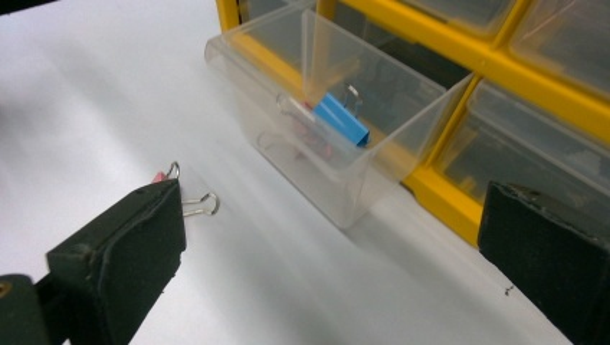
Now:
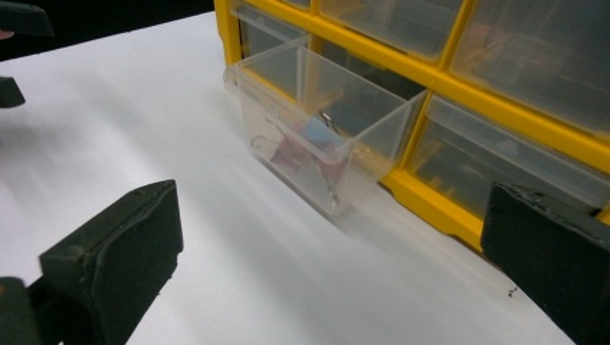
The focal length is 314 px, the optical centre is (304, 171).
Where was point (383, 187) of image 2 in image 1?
[405, 187]
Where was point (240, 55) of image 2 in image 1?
[237, 17]
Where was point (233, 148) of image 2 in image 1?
[228, 133]
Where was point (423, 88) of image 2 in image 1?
[468, 72]
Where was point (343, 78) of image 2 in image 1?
[360, 53]
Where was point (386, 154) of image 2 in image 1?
[412, 150]
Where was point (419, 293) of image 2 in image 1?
[442, 322]
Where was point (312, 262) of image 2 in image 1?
[317, 279]
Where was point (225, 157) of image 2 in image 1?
[218, 144]
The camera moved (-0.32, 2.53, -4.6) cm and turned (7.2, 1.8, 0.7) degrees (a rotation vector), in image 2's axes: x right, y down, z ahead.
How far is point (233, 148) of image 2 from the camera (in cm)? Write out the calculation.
Same point in image 1: (228, 133)
Lens distortion: small
With the camera's turn undone = (228, 133) rotated by (-7.2, -1.8, -0.7) degrees = (218, 173)
Shift in y = 173 - 148 = 25 px
Pixels from centre = 173 - 171 = 2 px
Depth = (focal length · move down - pixels from centre · move ahead) / shift = (314 · 2.53 - 2 · (-4.6)) / 25 = (794.42 - (-9.2)) / 25 = 803.62 / 25 = 32.1 cm
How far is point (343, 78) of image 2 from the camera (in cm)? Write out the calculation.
Same point in image 1: (360, 53)
Lens distortion: small
With the camera's turn undone = (360, 53) rotated by (-7.2, -1.8, -0.7) degrees = (347, 96)
Shift in y = 96 - 78 = 18 px
Pixels from centre = 96 - 171 = -75 px
Depth = (focal length · move down - pixels from centre · move ahead) / shift = (314 · 2.53 - (-75) · (-4.6)) / 18 = (794.42 - 345) / 18 = 449.42 / 18 = 25.0 cm
